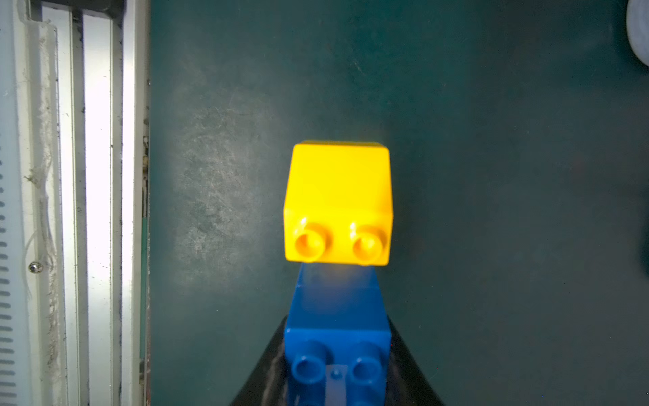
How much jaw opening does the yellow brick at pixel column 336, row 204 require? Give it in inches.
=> roughly 1.5 inches
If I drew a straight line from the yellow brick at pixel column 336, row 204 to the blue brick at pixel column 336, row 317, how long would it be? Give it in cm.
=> roughly 3.4 centimeters
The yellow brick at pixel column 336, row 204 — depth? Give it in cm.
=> roughly 7.9 centimeters
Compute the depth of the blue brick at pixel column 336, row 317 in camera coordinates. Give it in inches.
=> roughly 2.9 inches
